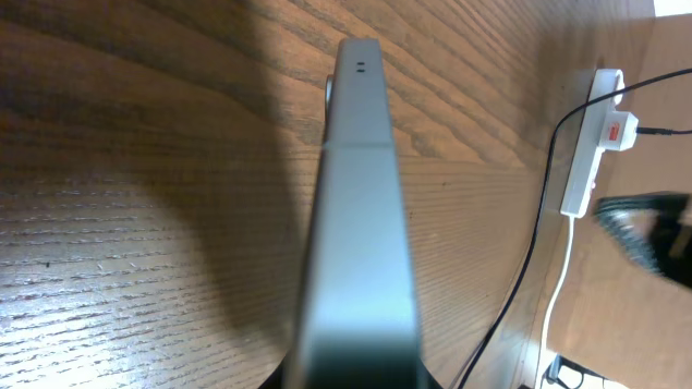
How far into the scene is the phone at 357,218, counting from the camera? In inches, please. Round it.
2 inches.
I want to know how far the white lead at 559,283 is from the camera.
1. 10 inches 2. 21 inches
2.
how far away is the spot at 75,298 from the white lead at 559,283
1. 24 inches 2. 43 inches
1.
